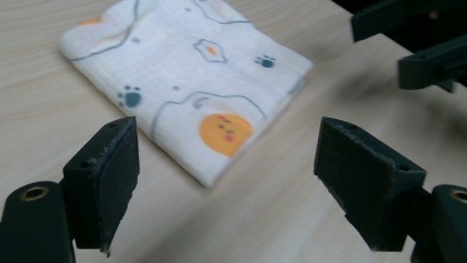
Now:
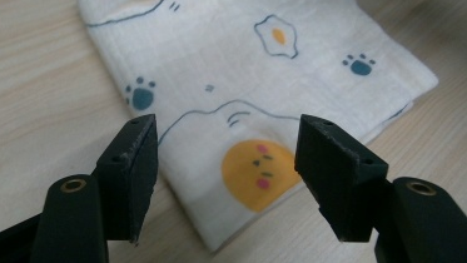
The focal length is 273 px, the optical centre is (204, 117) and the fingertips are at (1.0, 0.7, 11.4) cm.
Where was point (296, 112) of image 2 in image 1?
[236, 92]
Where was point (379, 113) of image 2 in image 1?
[286, 86]
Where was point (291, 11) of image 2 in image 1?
[214, 36]
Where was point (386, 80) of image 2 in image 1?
[284, 68]
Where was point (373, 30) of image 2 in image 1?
[268, 41]
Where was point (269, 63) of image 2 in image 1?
[211, 66]
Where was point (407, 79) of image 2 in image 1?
[296, 65]
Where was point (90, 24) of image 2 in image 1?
[77, 58]
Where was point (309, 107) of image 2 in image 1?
[244, 87]
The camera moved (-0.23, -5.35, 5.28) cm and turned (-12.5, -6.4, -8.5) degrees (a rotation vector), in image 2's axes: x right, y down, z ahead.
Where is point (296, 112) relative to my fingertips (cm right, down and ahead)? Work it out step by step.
Same point in image 1: (236, 92)
Lens distortion: small
With the camera's turn undone = (236, 92) rotated by (12.5, 6.4, 8.5) degrees = (278, 36)
Parallax in y = 36 − 112 = -76 px
Pixels from centre = 36 − 117 = -81 px
Depth = (focal length × move down − pixels from centre × move ahead) / parallax = (273 × (-5.35) − (-81) × 5.28) / (-76) = (-1460.55 − (-427.68)) / (-76) = -1032.87 / (-76) = 13.6 cm
Right of the camera = (x − centre x) × depth / focal length = (296 − 204) × 13.6 / 273 = 4.6 cm
Down from the camera = (y − centre y) × depth / focal length = (112 − 117) × 13.6 / 273 = -0.2 cm
Offset = (right, down, depth) − fingertips = (4.6, -0.2, 13.6) − (1.0, 0.7, 11.4) = (3.6, -0.9, 2.2) cm
Between the fingers? no
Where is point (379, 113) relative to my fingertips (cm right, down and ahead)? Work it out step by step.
Same point in image 1: (286, 86)
Lens distortion: small
With the camera's turn undone = (286, 86) rotated by (12.5, 6.4, 8.5) degrees = (334, 37)
Parallax in y = 37 − 113 = -76 px
Pixels from centre = 37 − 117 = -80 px
Depth = (focal length × move down − pixels from centre × move ahead) / parallax = (273 × (-5.35) − (-80) × 5.28) / (-76) = (-1460.55 − (-422.4)) / (-76) = -1038.15 / (-76) = 13.7 cm
Right of the camera = (x − centre x) × depth / focal length = (379 − 204) × 13.7 / 273 = 8.8 cm
Down from the camera = (y − centre y) × depth / focal length = (113 − 117) × 13.7 / 273 = -0.2 cm
Offset = (right, down, depth) − fingertips = (8.8, -0.2, 13.7) − (1.0, 0.7, 11.4) = (7.8, -0.9, 2.3) cm
Between the fingers? no
